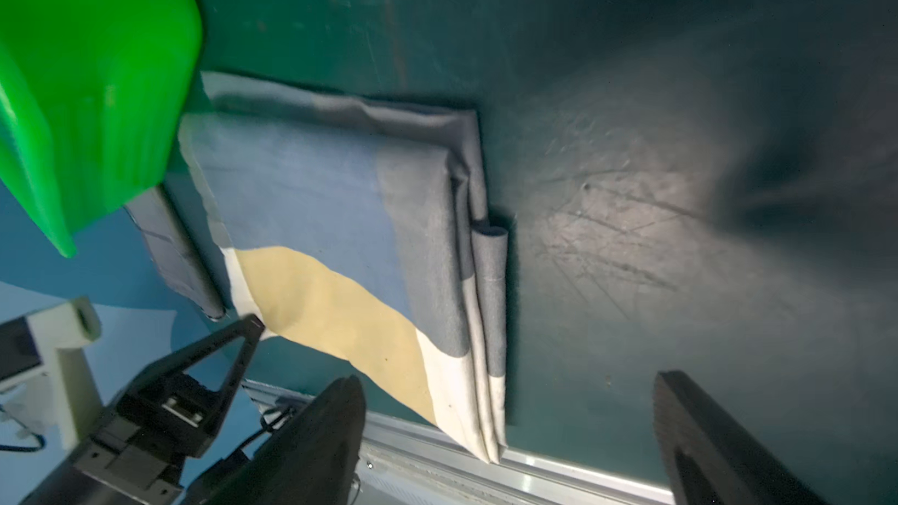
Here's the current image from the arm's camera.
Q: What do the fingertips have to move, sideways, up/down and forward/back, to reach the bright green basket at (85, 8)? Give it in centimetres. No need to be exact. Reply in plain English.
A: I'd say 20 centimetres to the left, 9 centimetres up and 13 centimetres forward.
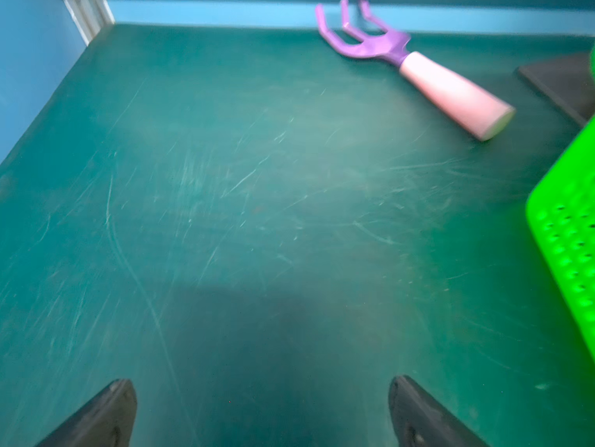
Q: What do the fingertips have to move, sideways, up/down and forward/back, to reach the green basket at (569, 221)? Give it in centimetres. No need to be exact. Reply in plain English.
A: I'd say 17 centimetres to the right, 2 centimetres up and 7 centimetres forward.
